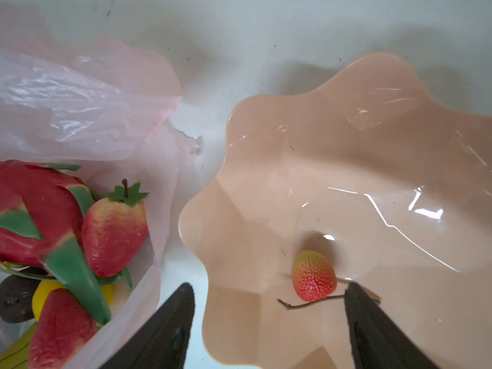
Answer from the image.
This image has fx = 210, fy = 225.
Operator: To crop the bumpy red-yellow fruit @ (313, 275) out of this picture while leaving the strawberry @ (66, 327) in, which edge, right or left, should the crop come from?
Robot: right
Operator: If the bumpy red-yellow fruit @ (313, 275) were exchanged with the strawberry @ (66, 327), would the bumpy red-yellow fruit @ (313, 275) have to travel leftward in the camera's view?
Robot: yes
